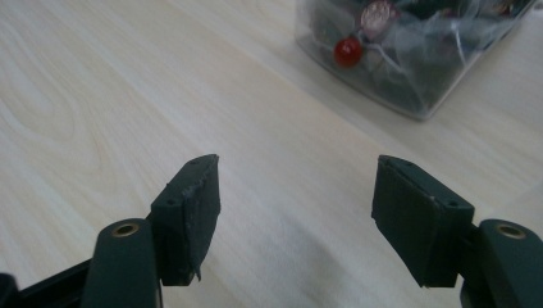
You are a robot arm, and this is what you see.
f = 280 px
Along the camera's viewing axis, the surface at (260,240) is 5 in out.
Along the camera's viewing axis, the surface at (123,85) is 7 in out.
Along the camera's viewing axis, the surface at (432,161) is 7 in out.
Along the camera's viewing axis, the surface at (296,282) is 5 in out.
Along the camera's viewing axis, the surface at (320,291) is 5 in out.
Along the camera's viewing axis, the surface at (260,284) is 5 in out.
